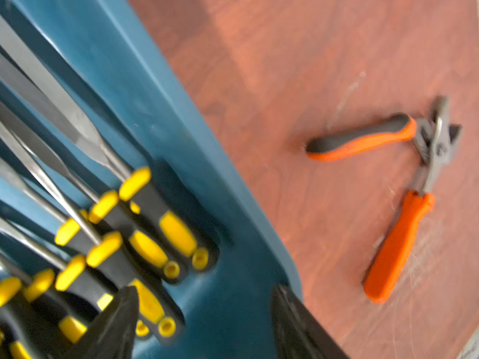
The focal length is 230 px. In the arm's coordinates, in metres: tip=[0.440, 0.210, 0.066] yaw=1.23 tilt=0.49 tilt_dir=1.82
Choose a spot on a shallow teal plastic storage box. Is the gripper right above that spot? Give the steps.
Shallow teal plastic storage box: at (49, 12)
Where the gripper would land: (185, 258)
Error right in the picture ≈ -0.052 m
Error up in the picture ≈ 0.108 m
Picture right, in the arm's axes = (cos(yaw), sin(yaw)) = (cos(1.23), sin(1.23)) = (0.334, 0.942)
Picture up, in the arm's axes = (-sin(yaw), cos(yaw)) = (-0.942, 0.334)
Move = error right × picture right + error up × picture up = -0.052 × (0.334, 0.942) + 0.108 × (-0.942, 0.334) = (-0.119, -0.013) m
Target = tip + move = (0.440, 0.210) + (-0.119, -0.013) = (0.321, 0.197) m
Length of the move = √((-0.119)² + (-0.013)²) = 0.120 m
Lined up (within 0.02 m)? 0.120 ≥ 0.02, so no
